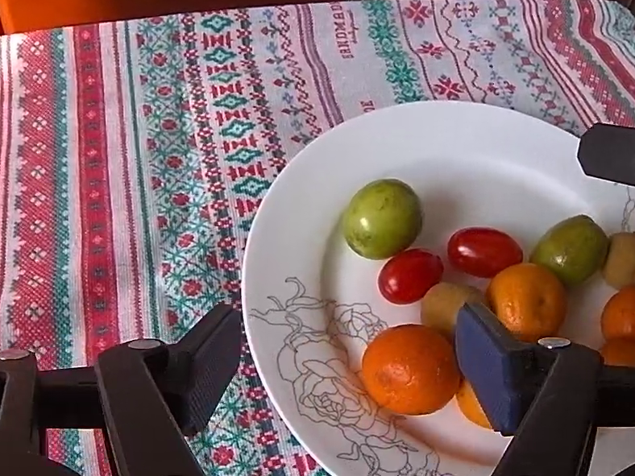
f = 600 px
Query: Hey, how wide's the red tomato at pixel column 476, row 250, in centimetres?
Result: approx. 2.0 centimetres
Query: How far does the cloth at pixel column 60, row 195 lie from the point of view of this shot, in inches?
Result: approx. 9.6 inches
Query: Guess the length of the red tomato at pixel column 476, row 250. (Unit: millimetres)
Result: approx. 31 millimetres
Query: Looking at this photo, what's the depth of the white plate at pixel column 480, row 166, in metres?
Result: approx. 0.285 metres
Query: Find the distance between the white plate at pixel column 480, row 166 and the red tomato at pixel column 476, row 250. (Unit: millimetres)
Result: approx. 61 millimetres
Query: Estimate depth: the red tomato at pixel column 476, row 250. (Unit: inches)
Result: approx. 9.3 inches
